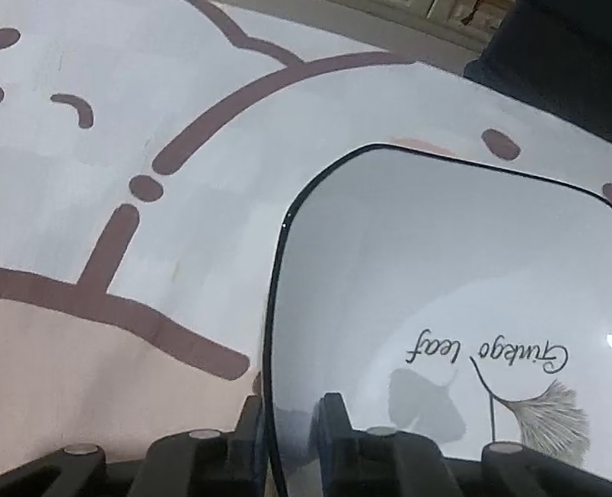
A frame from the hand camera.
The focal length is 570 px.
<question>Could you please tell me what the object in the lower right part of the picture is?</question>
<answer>It is a white plate or shallow dish with a dark rim and a leaf design.</answer>
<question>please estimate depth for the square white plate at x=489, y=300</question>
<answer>20.3 cm</answer>
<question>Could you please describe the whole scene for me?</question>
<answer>A white dish with a dark rim, decorated with grey leaf drawings and the upside-down words "Ginkgo leaf", sits on a white surface covering printed with thick brown lines and pale pink areas. The black fingers of a gripper reach in from the bottom edge, on either side of the dish's rim. A dark object and part of what looks like pale furniture are visible in the background at the top right.</answer>
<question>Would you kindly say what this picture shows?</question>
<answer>The picture shows a gripper at the rim of a white, dark-edged dish resting on a white cloth with brown and pale pink patterns.</answer>
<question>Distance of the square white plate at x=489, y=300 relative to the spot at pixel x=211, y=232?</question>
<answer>11.0 cm</answer>
